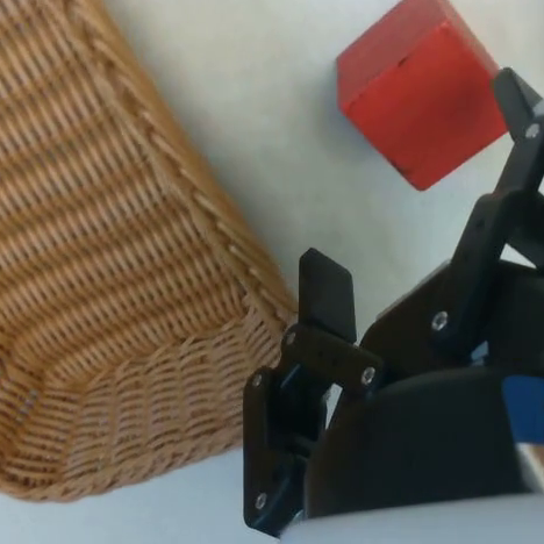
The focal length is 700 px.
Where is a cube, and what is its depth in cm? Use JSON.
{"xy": [420, 87], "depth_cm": 24.9}
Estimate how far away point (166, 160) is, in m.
0.255
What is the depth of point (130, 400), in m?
0.384
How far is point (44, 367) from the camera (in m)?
0.393
